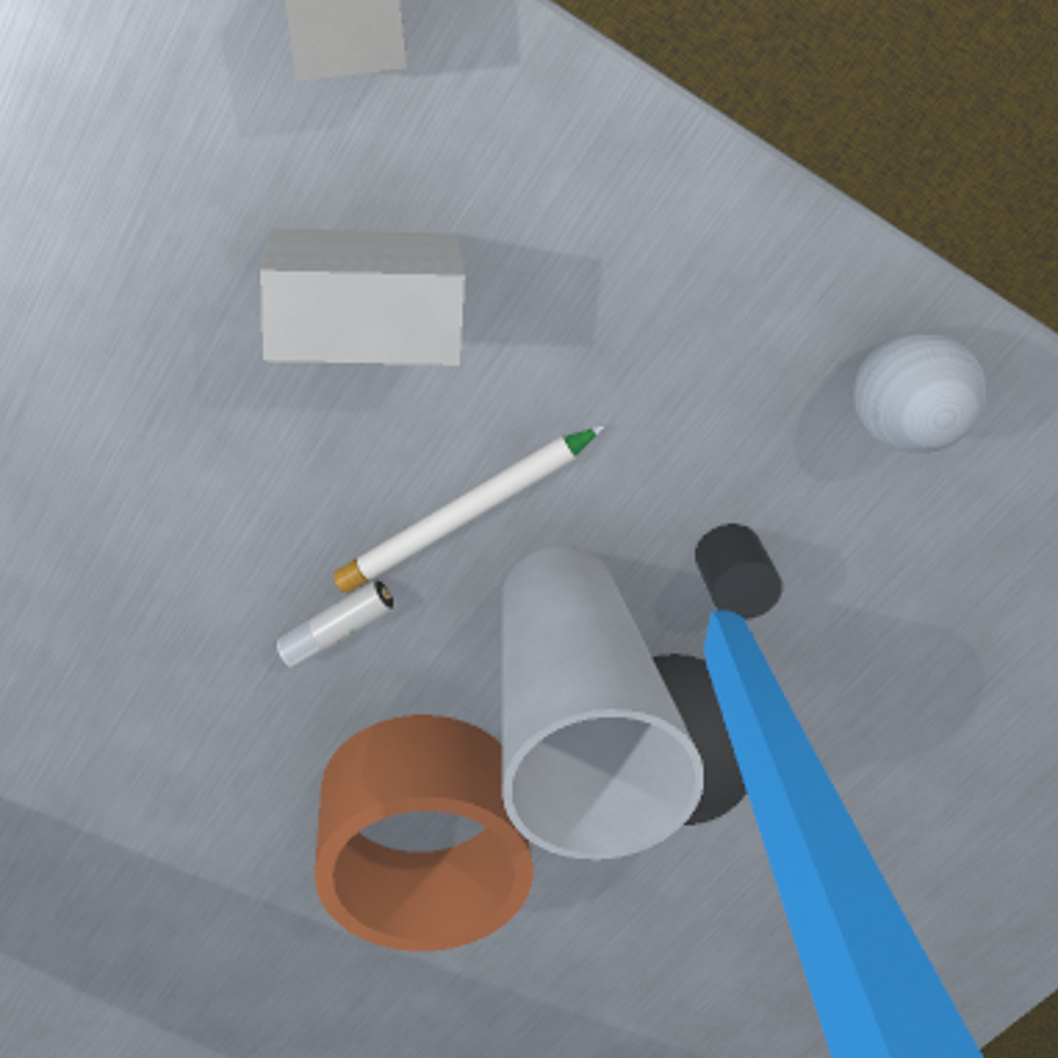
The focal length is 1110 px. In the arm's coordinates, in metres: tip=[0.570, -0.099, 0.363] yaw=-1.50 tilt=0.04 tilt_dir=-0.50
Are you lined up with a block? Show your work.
Block: at (344, 9)
Going straight down, the gripper lands at: (361, 81)
Offset right in the picture: about -0.004 m
Offset up in the picture: about 0.025 m
Picture right, in the arm's axes = (cos(yaw), sin(yaw)) = (cos(-1.50), sin(-1.50)) = (0.071, -0.997)
Picture up, in the arm's axes = (-sin(yaw), cos(yaw)) = (0.997, 0.071)
Move = offset right * picture right + offset up * picture up = -0.004 * (0.071, -0.997) + 0.025 * (0.997, 0.071) = (0.025, 0.006) m
New position = tip + move = (0.570, -0.099) + (0.025, 0.006) = (0.595, -0.093) m
Length of the move = sqrt(0.025^2 + 0.006^2) = 0.026 m
Lined up (within 0.02 m)? 0.026 >= 0.02, so no
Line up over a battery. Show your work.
Battery: at (336, 624)
Going straight down, the gripper lands at: (361, 81)
Offset right in the picture: about -0.009 m
Offset up in the picture: about -0.208 m
Picture right, in the arm's axes = (cos(yaw), sin(yaw)) = (cos(-1.50), sin(-1.50)) = (0.071, -0.997)
Picture up, in the arm's axes = (-sin(yaw), cos(yaw)) = (0.997, 0.071)
Move = offset right * picture right + offset up * picture up = -0.009 * (0.071, -0.997) + (-0.208) * (0.997, 0.071) = (-0.208, -0.006) m
New position = tip + move = (0.570, -0.099) + (-0.208, -0.006) = (0.362, -0.105) m
Length of the move = sqrt((-0.208)^2 + (-0.006)^2) = 0.208 m
Lined up before the move (within 0.02 m)? 0.208 >= 0.02, so no
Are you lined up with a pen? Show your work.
Pen: at (463, 510)
Going straight down, the gripper lands at: (361, 81)
Offset right in the picture: about 0.041 m
Offset up in the picture: about -0.156 m
Picture right, in the arm's axes = (cos(yaw), sin(yaw)) = (cos(-1.50), sin(-1.50)) = (0.071, -0.997)
Picture up, in the arm's axes = (-sin(yaw), cos(yaw)) = (0.997, 0.071)
Move = offset right * picture right + offset up * picture up = 0.041 * (0.071, -0.997) + (-0.156) * (0.997, 0.071) = (-0.153, -0.052) m
New position = tip + move = (0.570, -0.099) + (-0.153, -0.052) = (0.417, -0.151) m
Length of the move = sqrt((-0.153)^2 + (-0.052)^2) = 0.162 m
Lined up (within 0.02 m)? 0.162 >= 0.02, so no
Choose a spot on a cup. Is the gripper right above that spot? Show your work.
Cup: at (574, 677)
Going straight down, the gripper lands at: (361, 81)
Offset right in the picture: about 0.073 m
Offset up in the picture: about -0.172 m
Picture right, in the arm's axes = (cos(yaw), sin(yaw)) = (cos(-1.50), sin(-1.50)) = (0.071, -0.997)
Picture up, in the arm's axes = (-sin(yaw), cos(yaw)) = (0.997, 0.071)
Move = offset right * picture right + offset up * picture up = 0.073 * (0.071, -0.997) + (-0.172) * (0.997, 0.071) = (-0.166, -0.085) m
New position = tip + move = (0.570, -0.099) + (-0.166, -0.085) = (0.404, -0.184) m
Length of the move = sqrt((-0.166)^2 + (-0.085)^2) = 0.186 m
Lined up (within 0.02 m)? 0.186 >= 0.02, so no
